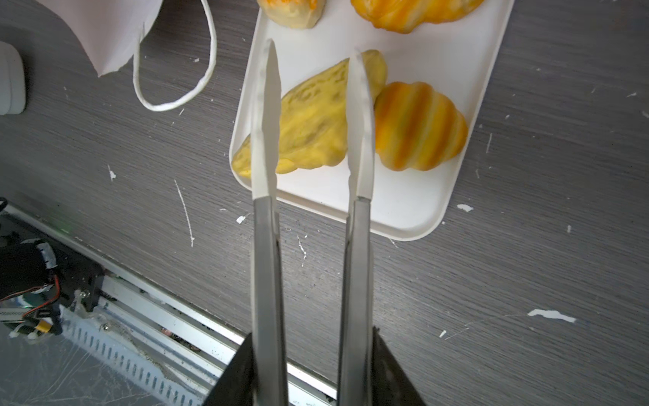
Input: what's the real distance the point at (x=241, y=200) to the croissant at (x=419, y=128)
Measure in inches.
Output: 7.7 inches
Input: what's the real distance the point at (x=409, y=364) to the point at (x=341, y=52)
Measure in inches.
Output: 11.7 inches
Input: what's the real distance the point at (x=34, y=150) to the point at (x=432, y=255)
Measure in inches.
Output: 21.2 inches
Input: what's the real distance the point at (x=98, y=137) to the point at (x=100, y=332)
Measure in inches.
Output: 9.7 inches
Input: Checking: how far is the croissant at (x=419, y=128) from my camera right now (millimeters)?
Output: 195 millimeters
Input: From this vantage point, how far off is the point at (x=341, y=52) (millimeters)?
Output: 249 millimeters
